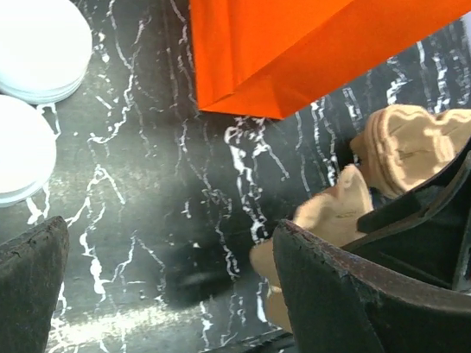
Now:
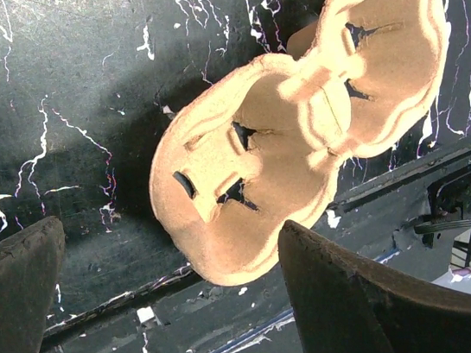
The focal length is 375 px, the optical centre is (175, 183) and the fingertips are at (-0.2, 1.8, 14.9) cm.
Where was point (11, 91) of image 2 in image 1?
[120, 226]
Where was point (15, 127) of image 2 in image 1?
[118, 244]
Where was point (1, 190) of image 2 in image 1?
[106, 277]
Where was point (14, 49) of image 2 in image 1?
[124, 207]
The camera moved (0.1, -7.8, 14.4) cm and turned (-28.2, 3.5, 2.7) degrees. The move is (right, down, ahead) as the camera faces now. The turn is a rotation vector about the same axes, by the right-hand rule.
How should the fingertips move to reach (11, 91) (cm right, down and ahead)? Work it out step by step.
In image 1: (120, 226)
Lens distortion: small
Without the rotation = (120, 226) rotated by (28.2, -3.5, -2.7) degrees = (89, 37)
Parallax in x = 89 − 11 = 78 px
Pixels from centre = 89 − 175 = -86 px
Depth = (focal length × move right − pixels from centre × move ahead) / parallax = (375 × 0.1 − (-86) × 14.4) / 78 = (37.5 − (-1238.4)) / 78 = 1275.9 / 78 = 16.4 cm
Right of the camera = (x − centre x) × depth / focal length = (11 − 175) × 16.4 / 375 = -7.2 cm
Down from the camera = (y − centre y) × depth / focal length = (91 − 183) × 16.4 / 375 = -4.0 cm
Offset = (right, down, depth) − fingertips = (-7.2, -4.0, 16.4) − (-0.2, 1.8, 14.9) = (-7.0, -5.8, 1.5) cm
Between the fingers? no
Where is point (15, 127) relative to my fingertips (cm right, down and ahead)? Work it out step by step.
In image 1: (118, 244)
Lens distortion: small
Without the rotation = (118, 244) rotated by (28.2, -3.5, -2.7) degrees = (89, 57)
Parallax in x = 89 − 15 = 74 px
Pixels from centre = 89 − 175 = -86 px
Depth = (focal length × move right − pixels from centre × move ahead) / parallax = (375 × 0.1 − (-86) × 14.4) / 74 = (37.5 − (-1238.4)) / 74 = 1275.9 / 74 = 17.2 cm
Right of the camera = (x − centre x) × depth / focal length = (15 − 175) × 17.2 / 375 = -7.3 cm
Down from the camera = (y − centre y) × depth / focal length = (127 − 183) × 17.2 / 375 = -2.6 cm
Offset = (right, down, depth) − fingertips = (-7.3, -2.6, 17.2) − (-0.2, 1.8, 14.9) = (-7.1, -4.4, 2.3) cm
Between the fingers? no
